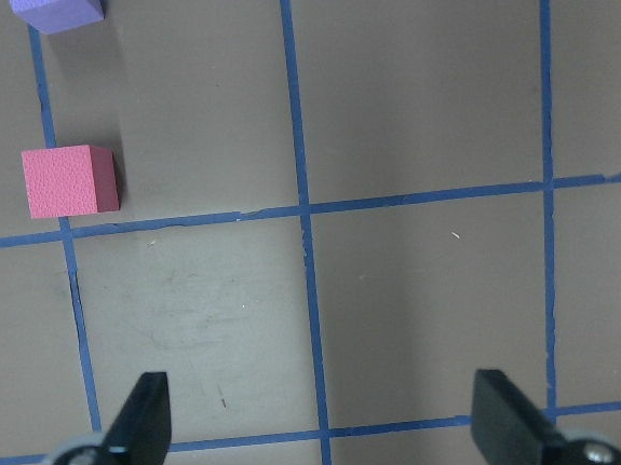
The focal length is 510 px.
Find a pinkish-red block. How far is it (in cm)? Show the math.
Location: (70, 180)
Edge pixels: (67, 147), (73, 215)
Size in pixels = sqrt((73 - 67)^2 + (215 - 147)^2) = 68 px
Physical size ≈ 5.8 cm
Distance = focal length * physical size / size in pixels = 510 * 5.8 / 68 = 43.5 cm
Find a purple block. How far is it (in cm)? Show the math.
Location: (51, 16)
Edge pixels: (21, 17), (103, 17)
Size in pixels = 103 - 21 = 82 px
Physical size ≈ 7.1 cm
Distance = focal length * physical size / size in pixels = 510 * 7.1 / 82 = 44.2 cm
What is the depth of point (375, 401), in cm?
53.0
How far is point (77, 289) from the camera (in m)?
0.515
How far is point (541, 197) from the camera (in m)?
0.496
